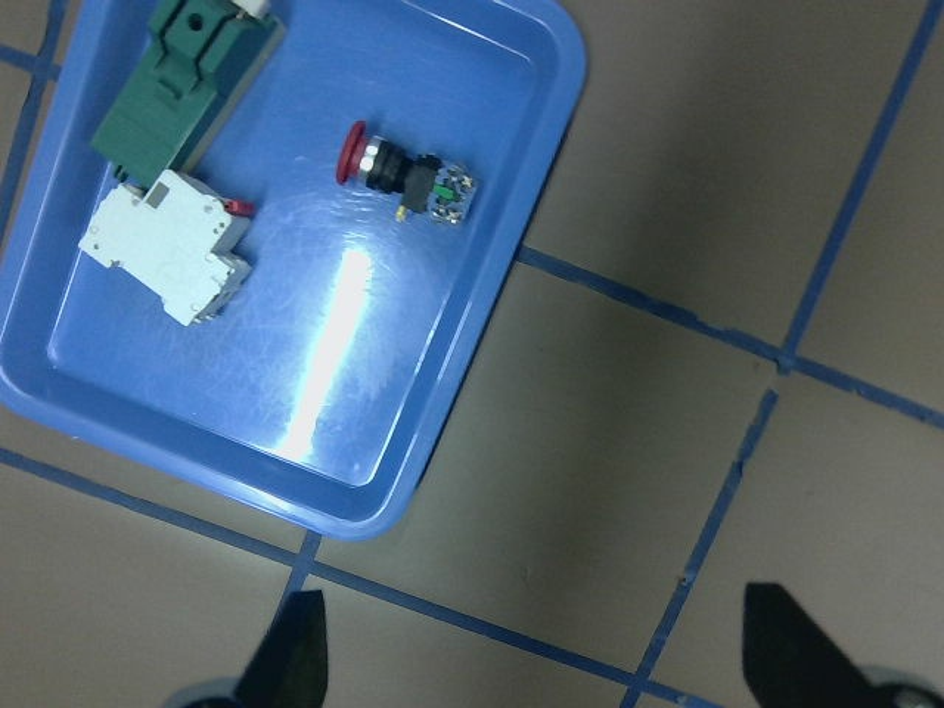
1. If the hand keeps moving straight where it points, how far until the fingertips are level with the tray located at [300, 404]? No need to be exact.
about 270 millimeters
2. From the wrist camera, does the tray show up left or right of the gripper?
left
